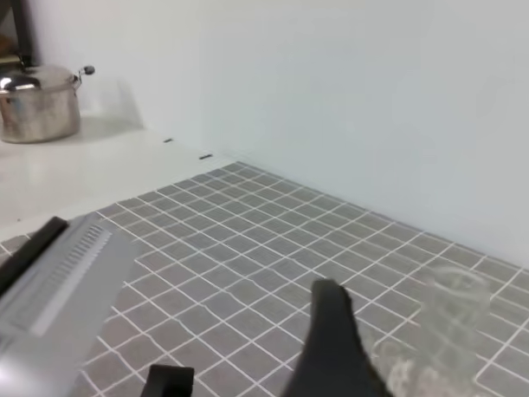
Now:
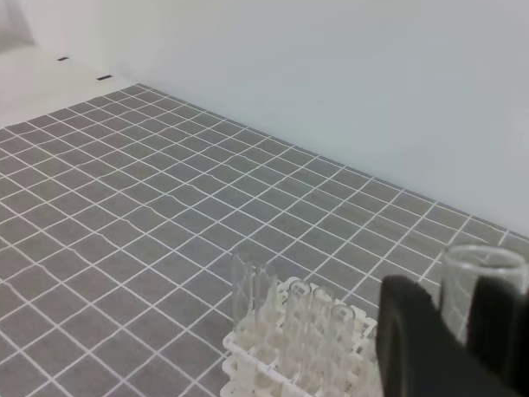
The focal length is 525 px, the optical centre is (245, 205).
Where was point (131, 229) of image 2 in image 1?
[236, 302]
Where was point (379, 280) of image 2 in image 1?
[505, 367]
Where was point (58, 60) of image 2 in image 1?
[164, 141]
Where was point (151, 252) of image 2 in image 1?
[257, 327]
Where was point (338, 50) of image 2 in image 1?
[444, 125]
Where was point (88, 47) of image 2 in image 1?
[193, 129]
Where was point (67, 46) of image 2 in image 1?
[174, 129]
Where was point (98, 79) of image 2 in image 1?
[200, 158]
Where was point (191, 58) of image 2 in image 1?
[291, 136]
